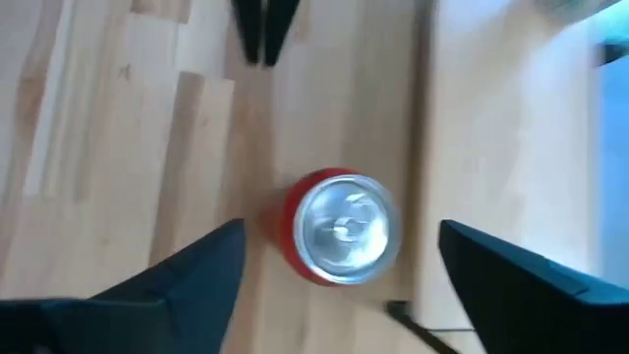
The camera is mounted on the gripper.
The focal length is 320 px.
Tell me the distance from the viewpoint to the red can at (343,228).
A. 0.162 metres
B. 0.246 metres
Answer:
A. 0.162 metres
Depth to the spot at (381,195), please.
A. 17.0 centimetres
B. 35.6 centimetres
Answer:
A. 17.0 centimetres
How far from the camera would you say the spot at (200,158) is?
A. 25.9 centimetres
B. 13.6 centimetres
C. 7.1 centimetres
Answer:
A. 25.9 centimetres
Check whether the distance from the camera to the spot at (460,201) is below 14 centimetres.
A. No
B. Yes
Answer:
A. No
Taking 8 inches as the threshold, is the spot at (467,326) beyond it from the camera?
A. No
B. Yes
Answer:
B. Yes
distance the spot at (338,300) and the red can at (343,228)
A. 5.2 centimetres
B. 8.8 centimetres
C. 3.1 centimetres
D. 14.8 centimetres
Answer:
D. 14.8 centimetres
